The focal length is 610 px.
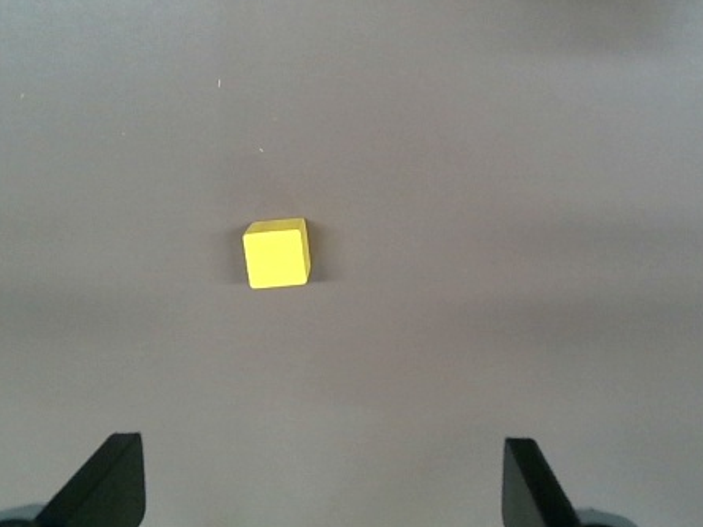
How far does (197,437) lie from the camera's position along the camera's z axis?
2.096 feet

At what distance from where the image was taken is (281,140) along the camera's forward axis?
0.55 m

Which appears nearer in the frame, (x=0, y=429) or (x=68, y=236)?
(x=68, y=236)

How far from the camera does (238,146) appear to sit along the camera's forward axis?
54.8 centimetres

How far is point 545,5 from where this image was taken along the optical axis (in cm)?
50.7

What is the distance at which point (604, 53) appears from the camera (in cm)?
51.8

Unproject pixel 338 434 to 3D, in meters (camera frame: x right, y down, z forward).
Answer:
(-0.013, 0.174, 0.636)

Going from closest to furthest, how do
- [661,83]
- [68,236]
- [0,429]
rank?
1. [661,83]
2. [68,236]
3. [0,429]

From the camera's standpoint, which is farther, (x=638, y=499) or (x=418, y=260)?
(x=638, y=499)

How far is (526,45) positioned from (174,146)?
1.058ft

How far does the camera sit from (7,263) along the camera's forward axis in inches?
23.01

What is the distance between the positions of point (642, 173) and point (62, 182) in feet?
1.74

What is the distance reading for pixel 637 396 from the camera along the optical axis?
2.026ft

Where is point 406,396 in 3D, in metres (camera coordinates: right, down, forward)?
(0.055, 0.133, 0.621)

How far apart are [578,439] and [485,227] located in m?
0.25

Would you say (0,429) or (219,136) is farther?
(0,429)

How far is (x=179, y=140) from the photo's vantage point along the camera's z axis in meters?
0.55

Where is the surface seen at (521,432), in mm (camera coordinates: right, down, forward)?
(175, 174, 632)

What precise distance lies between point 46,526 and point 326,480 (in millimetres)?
563

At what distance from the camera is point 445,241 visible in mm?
571

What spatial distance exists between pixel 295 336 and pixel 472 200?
0.703ft

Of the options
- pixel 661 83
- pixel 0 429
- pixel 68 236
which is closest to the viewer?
pixel 661 83

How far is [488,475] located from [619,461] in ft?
0.45
